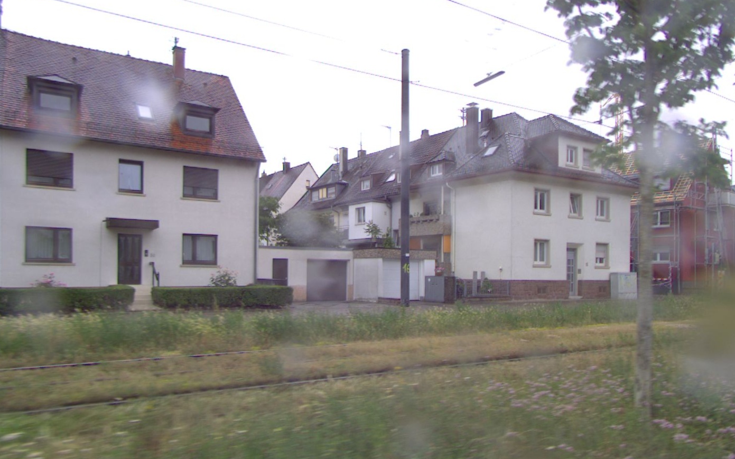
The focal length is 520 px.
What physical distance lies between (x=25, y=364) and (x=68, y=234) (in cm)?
1334

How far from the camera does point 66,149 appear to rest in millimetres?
19522

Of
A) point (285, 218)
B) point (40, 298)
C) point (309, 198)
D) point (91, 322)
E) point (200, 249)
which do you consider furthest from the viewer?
point (309, 198)

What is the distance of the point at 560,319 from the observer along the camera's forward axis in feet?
52.5

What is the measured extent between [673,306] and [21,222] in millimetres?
24545

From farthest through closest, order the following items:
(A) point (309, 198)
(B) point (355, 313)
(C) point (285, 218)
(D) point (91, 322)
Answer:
(A) point (309, 198)
(C) point (285, 218)
(B) point (355, 313)
(D) point (91, 322)

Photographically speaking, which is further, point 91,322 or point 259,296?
point 259,296

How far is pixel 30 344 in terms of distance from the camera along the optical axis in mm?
8585

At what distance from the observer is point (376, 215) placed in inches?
1468

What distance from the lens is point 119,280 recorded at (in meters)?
20.4

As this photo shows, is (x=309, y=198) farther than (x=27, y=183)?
Yes

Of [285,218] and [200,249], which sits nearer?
[200,249]

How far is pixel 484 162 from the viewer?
2978 centimetres

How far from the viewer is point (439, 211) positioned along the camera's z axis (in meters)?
31.4

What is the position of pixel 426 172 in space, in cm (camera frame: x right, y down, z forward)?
(395, -366, 3587)

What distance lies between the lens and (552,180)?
30.7m

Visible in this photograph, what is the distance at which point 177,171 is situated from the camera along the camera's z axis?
21.9 m

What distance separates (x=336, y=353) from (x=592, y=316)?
36.0 ft

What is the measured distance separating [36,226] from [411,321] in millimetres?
15045

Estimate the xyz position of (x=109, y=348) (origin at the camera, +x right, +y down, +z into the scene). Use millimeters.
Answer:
(-4609, 2042, 8914)

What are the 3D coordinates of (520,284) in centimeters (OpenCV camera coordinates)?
(827, 293, 2868)

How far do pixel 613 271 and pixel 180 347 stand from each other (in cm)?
2972

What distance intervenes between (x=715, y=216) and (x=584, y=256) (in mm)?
17304
